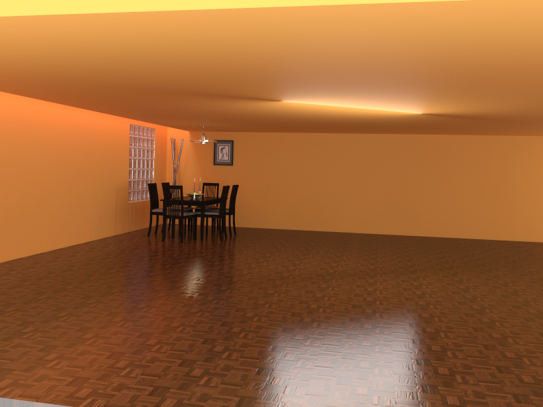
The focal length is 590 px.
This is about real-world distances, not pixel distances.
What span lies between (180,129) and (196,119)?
7.62 feet

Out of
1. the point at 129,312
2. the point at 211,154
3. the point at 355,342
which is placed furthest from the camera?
the point at 211,154

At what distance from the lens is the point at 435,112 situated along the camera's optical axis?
629 centimetres

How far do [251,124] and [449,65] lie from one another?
5387 mm

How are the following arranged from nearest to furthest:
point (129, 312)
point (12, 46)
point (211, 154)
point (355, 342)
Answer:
1. point (12, 46)
2. point (355, 342)
3. point (129, 312)
4. point (211, 154)

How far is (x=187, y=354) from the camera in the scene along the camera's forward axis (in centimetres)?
336

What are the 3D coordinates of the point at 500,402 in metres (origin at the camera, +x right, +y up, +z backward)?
(1.08, -0.93, -2.85)

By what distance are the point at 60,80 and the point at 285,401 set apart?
309 centimetres

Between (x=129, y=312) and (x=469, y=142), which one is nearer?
(x=129, y=312)

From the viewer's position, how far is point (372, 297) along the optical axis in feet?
16.6

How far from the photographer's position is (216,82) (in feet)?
14.6

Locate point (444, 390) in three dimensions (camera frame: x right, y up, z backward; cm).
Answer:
(85, -92, -298)

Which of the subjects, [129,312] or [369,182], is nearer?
[129,312]

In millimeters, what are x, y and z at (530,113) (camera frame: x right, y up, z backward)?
(2648, 932, -6134)

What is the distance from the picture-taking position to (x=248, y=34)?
9.20 ft

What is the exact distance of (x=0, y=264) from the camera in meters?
5.98

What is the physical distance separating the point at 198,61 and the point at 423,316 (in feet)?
8.18

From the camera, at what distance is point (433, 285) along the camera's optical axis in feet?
18.7

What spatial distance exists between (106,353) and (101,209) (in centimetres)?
528

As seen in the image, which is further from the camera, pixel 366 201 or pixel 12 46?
pixel 366 201

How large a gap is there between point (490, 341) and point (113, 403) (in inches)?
96.2

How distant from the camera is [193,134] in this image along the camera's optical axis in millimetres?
10699

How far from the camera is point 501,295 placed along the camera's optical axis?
17.5ft
